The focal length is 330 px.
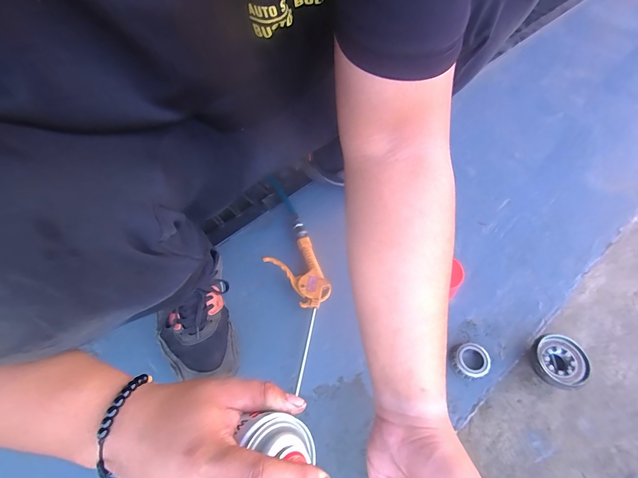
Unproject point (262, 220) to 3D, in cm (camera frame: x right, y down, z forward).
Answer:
(-11.3, -3.7, 66.6)

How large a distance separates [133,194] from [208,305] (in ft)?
1.088

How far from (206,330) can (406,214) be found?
0.353m

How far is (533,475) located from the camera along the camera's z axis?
1.384 feet

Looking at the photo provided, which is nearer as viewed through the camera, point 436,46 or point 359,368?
point 436,46

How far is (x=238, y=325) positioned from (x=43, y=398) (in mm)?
341

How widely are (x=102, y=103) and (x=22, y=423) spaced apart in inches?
8.69

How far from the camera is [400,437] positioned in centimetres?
28.3

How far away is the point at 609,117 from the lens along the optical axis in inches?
31.00

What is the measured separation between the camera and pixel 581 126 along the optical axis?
0.770m

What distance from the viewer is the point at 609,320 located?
52.1 centimetres

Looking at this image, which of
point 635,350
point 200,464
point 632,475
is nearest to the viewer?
point 200,464

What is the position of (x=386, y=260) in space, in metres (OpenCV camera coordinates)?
(0.058, 0.019, 0.284)

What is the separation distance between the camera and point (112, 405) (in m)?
0.229

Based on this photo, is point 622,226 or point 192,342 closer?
point 192,342

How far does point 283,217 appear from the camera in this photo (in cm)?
66.5

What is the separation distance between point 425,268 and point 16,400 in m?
0.312

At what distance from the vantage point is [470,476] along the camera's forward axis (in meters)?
0.255

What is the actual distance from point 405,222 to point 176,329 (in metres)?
0.379

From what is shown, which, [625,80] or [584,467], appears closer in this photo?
[584,467]

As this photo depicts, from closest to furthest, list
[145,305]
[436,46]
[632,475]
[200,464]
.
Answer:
[200,464] → [436,46] → [145,305] → [632,475]

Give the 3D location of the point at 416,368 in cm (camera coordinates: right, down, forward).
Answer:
(8.2, 11.0, 28.0)

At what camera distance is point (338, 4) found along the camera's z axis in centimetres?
22.3
